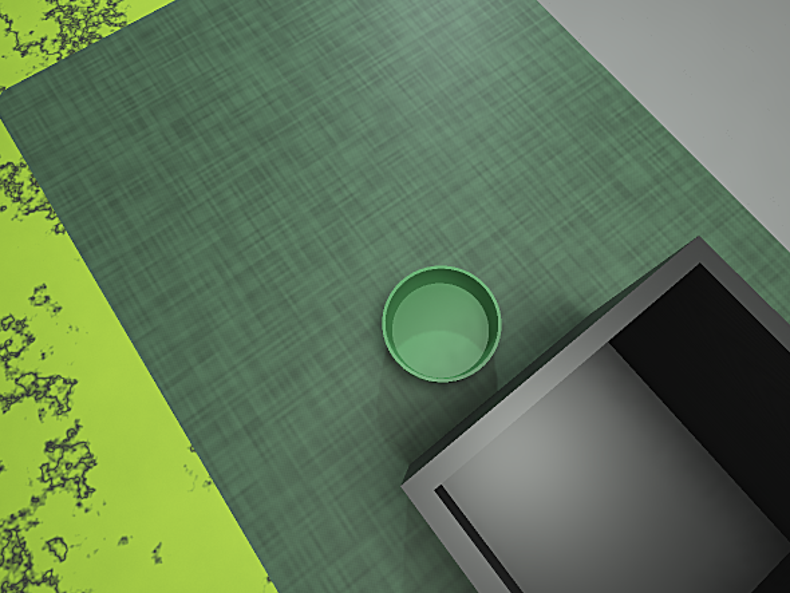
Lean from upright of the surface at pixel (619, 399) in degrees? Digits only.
90
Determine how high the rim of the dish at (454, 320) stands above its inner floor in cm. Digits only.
2.1
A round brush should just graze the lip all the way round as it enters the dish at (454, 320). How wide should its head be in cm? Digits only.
6.9
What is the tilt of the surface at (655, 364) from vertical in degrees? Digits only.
0
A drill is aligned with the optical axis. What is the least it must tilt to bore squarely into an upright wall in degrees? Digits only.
74
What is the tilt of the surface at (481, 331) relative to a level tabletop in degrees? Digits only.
2
